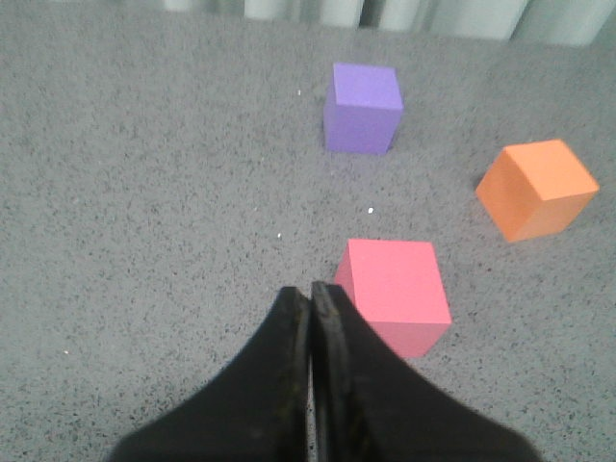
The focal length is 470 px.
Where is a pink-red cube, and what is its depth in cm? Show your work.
Pixel: (390, 278)
Endpoints: (364, 239), (441, 335)
Size in pixels = √((441 - 364)² + (335 - 239)²) = 123 px
True size ≈ 7.8 cm
Depth = focal length · true size / size in pixels = 470 · 7.8 / 123 = 29.8 cm
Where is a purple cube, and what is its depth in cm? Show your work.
Pixel: (362, 113)
Endpoints: (359, 152), (367, 66)
Size in pixels = √((367 - 359)² + (152 - 66)²) = 86 px
True size ≈ 8.1 cm
Depth = focal length · true size / size in pixels = 470 · 8.1 / 86 = 44.3 cm
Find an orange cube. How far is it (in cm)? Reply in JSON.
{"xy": [535, 188], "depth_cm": 37.6}
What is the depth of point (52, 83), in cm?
46.1
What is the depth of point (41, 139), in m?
0.42
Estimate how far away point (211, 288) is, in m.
0.35
